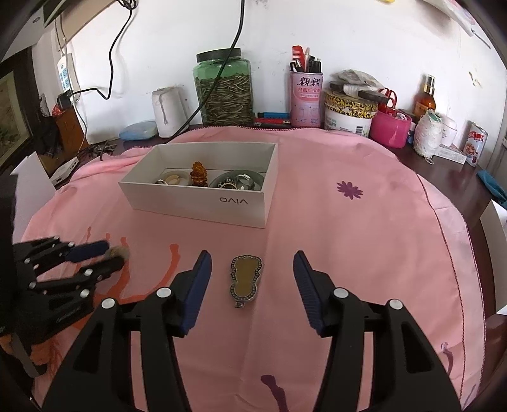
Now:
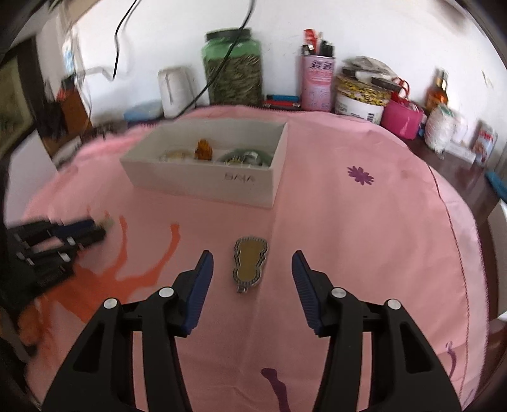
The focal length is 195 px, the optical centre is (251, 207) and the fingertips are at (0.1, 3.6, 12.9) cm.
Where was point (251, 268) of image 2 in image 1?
[247, 285]
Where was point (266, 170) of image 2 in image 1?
[258, 193]
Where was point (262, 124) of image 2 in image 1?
[253, 145]
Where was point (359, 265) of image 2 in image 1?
[351, 275]
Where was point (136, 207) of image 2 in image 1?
[136, 228]
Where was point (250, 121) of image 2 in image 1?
[242, 143]
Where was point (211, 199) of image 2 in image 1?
[208, 219]
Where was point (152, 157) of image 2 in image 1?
[150, 180]
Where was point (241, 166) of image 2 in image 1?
[235, 188]
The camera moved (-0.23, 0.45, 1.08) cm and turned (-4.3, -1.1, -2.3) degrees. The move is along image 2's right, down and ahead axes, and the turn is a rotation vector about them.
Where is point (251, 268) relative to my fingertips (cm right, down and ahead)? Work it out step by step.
Match in image 1: (247, 285)
Lens distortion: small
Corrected for the turn = (247, 285) rotated by (4.3, 1.1, 2.3) degrees = (248, 268)
Shift in x = 248 − 251 = -3 px, too small to triangulate
Depth ≈ 13.9 cm
Right of the camera ≈ 0.0 cm
Down from the camera ≈ 4.5 cm
Offset = (right, down, depth) − fingertips = (0.0, 4.5, 13.9) − (0.1, 3.6, 12.9) = (-0.1, 0.9, 1.0) cm
Is that point where the fingertips would close? maybe
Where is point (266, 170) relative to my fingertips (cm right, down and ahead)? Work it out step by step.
Match in image 1: (258, 193)
Lens distortion: small
Corrected for the turn = (258, 193) rotated by (4.3, 1.1, 2.3) degrees = (263, 179)
Shift in y = 179 − 170 = 9 px, too small to triangulate
Depth ≈ 15.0 cm
Right of the camera = (x − centre x) × depth / focal length = (266 − 251) × 15.0 / 195 = 1.2 cm
Down from the camera = (y − centre y) × depth / focal length = (170 − 207) × 15.0 / 195 = -2.8 cm
Offset = (right, down, depth) − fingertips = (1.2, -2.8, 15.0) − (0.1, 3.6, 12.9) = (1.1, -6.4, 2.1) cm
Is that point where the fingertips would close? no
